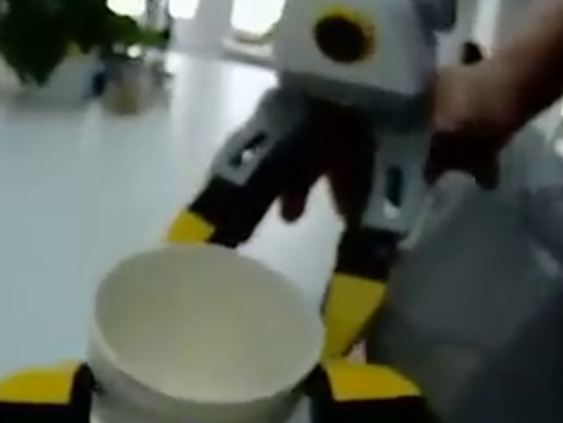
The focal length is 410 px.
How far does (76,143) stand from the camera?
0.56 metres

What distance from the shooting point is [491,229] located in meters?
0.32

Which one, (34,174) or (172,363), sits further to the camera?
(34,174)

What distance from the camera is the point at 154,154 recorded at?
59.2cm

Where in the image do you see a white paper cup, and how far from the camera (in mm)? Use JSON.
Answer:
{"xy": [197, 363], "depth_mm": 108}

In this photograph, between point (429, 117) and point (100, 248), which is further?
point (100, 248)

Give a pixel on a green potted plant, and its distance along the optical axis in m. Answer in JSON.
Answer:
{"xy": [47, 18], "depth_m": 0.575}

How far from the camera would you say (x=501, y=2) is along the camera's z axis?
12.791ft

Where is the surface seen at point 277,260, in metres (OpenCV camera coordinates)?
(-0.003, 0.048, 0.410)

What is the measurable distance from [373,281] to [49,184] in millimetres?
403

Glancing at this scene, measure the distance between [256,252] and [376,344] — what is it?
0.15 meters

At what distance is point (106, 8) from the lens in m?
0.64

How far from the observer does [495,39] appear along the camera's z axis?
4.08m

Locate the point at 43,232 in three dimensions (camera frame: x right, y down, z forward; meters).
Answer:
(-0.222, 0.023, 0.345)

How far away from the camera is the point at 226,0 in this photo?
4825 mm

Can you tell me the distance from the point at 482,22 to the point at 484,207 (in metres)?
5.22

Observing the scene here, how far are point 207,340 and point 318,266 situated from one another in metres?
0.31

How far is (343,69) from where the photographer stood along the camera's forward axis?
177 mm

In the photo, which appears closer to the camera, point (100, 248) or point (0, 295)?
point (0, 295)
